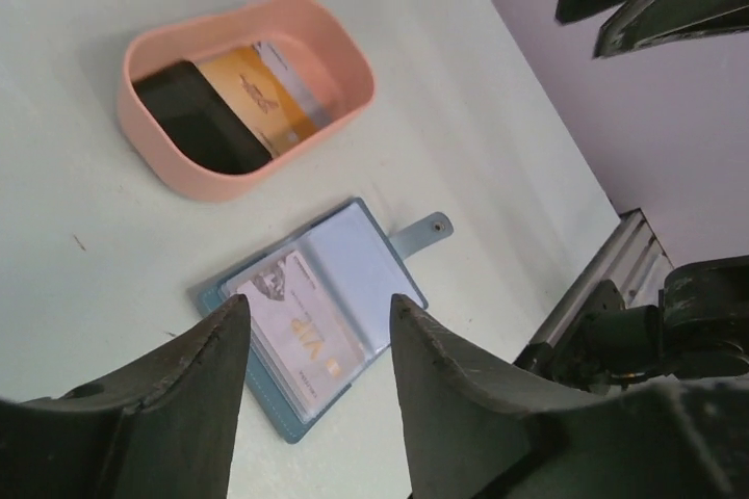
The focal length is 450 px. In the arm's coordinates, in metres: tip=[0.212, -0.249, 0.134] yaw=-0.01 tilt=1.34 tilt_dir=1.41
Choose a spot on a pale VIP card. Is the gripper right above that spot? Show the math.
Pale VIP card: at (307, 338)
Spot straight below the gripper: (199, 362)
Error right in the image ≈ 0.062 m
Error up in the image ≈ 0.018 m
Image right, in the arm's axes = (cos(yaw), sin(yaw)) = (cos(-0.01), sin(-0.01)) = (1.000, -0.010)
Image up, in the arm's axes = (-sin(yaw), cos(yaw)) = (0.010, 1.000)
Move = error right × image right + error up × image up = 0.062 × (1.000, -0.010) + 0.018 × (0.010, 1.000) = (0.062, 0.017) m
Target = tip + move = (0.212, -0.249) + (0.062, 0.017) = (0.274, -0.232) m
Length of the move = √(0.062² + 0.017²) = 0.064 m
Lined up (within 0.02 m)? 0.064 ≥ 0.02, so no
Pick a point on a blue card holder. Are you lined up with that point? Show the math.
Blue card holder: at (347, 246)
Spot straight below the gripper: (199, 362)
Error right in the image ≈ 0.094 m
Error up in the image ≈ 0.088 m
Image right, in the arm's axes = (cos(yaw), sin(yaw)) = (cos(-0.01), sin(-0.01)) = (1.000, -0.010)
Image up, in the arm's axes = (-sin(yaw), cos(yaw)) = (0.010, 1.000)
Move = error right × image right + error up × image up = 0.094 × (1.000, -0.010) + 0.088 × (0.010, 1.000) = (0.095, 0.087) m
Target = tip + move = (0.212, -0.249) + (0.095, 0.087) = (0.307, -0.162) m
Length of the move = √(0.095² + 0.087²) = 0.129 m
Lined up (within 0.02 m)? 0.129 ≥ 0.02, so no
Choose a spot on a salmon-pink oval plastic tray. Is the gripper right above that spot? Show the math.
Salmon-pink oval plastic tray: at (292, 23)
Spot straight below the gripper: (199, 362)
Error right in the image ≈ 0.036 m
Error up in the image ≈ 0.260 m
Image right, in the arm's axes = (cos(yaw), sin(yaw)) = (cos(-0.01), sin(-0.01)) = (1.000, -0.010)
Image up, in the arm's axes = (-sin(yaw), cos(yaw)) = (0.010, 1.000)
Move = error right × image right + error up × image up = 0.036 × (1.000, -0.010) + 0.260 × (0.010, 1.000) = (0.039, 0.260) m
Target = tip + move = (0.212, -0.249) + (0.039, 0.260) = (0.251, 0.011) m
Length of the move = √(0.039² + 0.260²) = 0.263 m
Lined up (within 0.02 m)? 0.263 ≥ 0.02, so no
